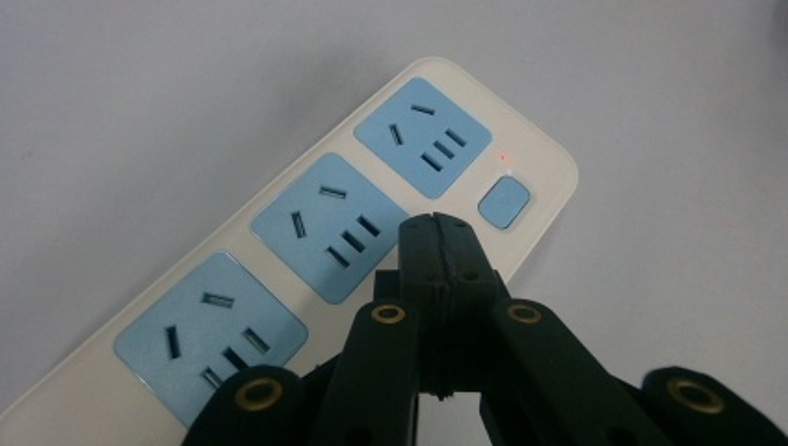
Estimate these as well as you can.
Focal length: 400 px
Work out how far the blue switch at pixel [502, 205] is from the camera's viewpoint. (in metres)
0.124
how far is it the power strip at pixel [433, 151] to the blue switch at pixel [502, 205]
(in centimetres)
2.7
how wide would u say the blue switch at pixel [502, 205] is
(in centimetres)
1.1
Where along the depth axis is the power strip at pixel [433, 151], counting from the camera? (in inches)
5.0
